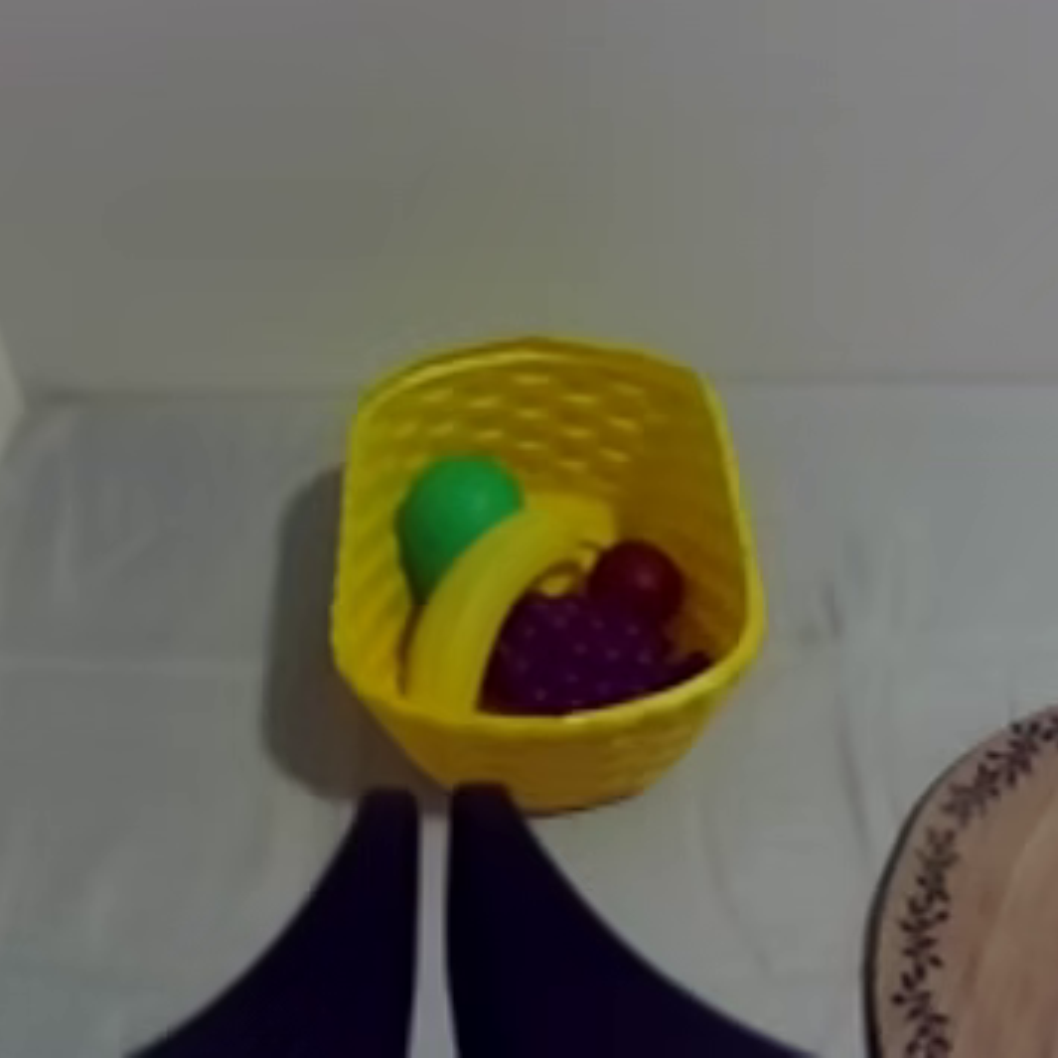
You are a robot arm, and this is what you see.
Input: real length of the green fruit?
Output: 7.2 cm
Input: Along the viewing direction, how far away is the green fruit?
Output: 61.2 cm
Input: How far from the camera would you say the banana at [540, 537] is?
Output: 59.2 cm
